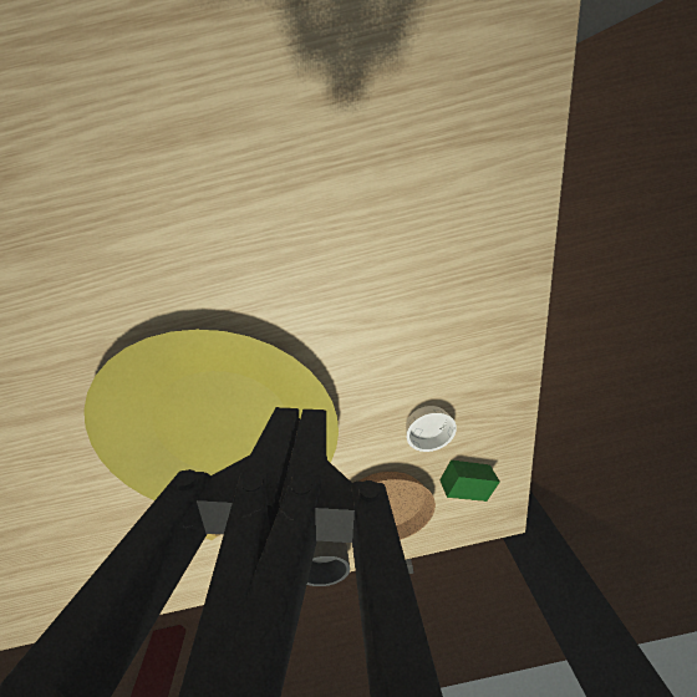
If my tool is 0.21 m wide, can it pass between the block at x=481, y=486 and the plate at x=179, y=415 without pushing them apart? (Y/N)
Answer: N
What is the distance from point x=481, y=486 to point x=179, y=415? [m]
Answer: 0.33
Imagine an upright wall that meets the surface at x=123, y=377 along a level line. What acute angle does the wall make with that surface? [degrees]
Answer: 71
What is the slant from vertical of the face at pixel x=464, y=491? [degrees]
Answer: 90
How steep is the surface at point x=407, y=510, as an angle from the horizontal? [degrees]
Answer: 1
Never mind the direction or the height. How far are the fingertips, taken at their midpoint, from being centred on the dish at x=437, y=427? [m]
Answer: 0.20
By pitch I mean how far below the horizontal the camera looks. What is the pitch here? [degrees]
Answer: 61
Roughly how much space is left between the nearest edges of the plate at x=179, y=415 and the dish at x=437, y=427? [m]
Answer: 0.07
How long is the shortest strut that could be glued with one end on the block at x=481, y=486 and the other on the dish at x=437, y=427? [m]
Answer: 0.04
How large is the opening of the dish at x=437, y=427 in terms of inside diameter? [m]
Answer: 0.05
